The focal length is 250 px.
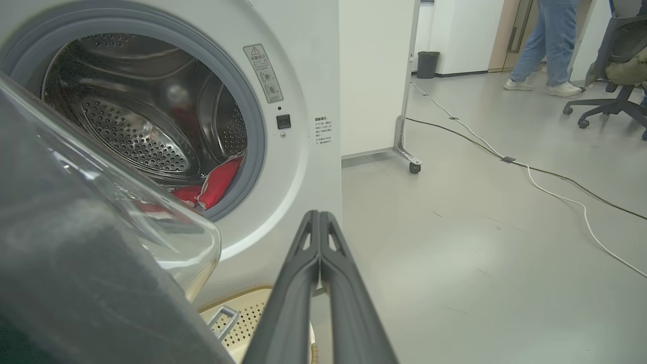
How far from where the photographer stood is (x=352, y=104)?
102.9 centimetres

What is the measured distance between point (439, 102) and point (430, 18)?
1.479m

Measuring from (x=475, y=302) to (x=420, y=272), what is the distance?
14.5 cm

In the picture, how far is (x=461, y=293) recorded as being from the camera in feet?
2.056

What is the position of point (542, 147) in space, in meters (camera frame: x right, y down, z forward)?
(1.203, -0.269, 1.318)

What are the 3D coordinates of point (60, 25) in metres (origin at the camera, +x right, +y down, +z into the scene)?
(-0.291, -0.189, 0.246)

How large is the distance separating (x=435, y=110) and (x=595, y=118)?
1145mm

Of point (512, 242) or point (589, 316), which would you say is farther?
point (512, 242)

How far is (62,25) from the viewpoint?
24.7 centimetres

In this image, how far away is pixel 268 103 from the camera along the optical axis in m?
0.363

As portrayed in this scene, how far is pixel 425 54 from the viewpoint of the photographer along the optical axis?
9.235ft

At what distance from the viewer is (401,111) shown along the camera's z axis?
3.741ft

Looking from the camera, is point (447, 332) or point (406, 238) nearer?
point (447, 332)

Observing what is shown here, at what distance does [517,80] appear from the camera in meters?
2.335

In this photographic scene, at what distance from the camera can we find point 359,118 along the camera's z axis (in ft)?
3.533

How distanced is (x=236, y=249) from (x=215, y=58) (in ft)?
1.032

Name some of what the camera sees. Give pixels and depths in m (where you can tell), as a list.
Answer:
- office chair (601, 73)
- door (75, 272)
- dark bin (428, 62): 2.833 m

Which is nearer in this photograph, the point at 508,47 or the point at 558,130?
the point at 558,130
